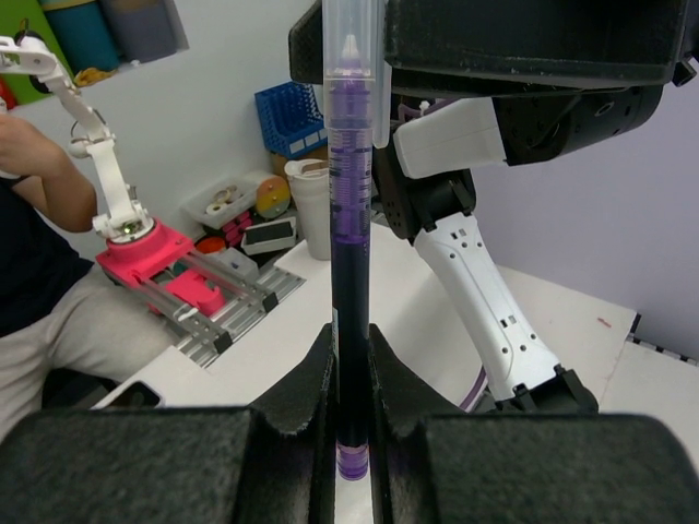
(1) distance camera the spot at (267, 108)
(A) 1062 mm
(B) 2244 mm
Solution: (B) 2244 mm
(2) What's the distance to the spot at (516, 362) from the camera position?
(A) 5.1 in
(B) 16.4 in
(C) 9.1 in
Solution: (B) 16.4 in
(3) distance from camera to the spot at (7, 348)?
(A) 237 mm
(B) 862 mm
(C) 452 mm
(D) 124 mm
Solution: (B) 862 mm
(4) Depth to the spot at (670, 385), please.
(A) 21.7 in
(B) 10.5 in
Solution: (A) 21.7 in
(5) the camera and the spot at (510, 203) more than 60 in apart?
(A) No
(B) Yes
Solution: (A) No
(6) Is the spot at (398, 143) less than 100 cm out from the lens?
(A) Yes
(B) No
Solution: (A) Yes
